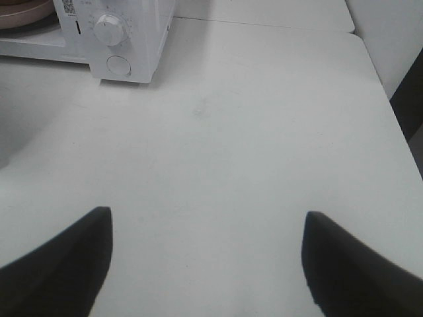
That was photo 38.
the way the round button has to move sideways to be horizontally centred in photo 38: right.
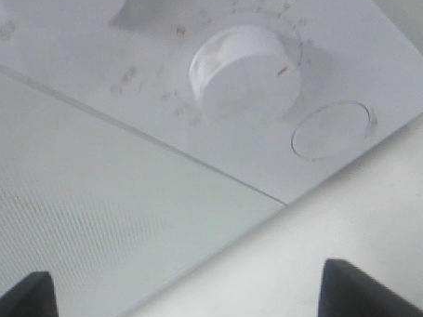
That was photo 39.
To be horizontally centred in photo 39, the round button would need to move left.
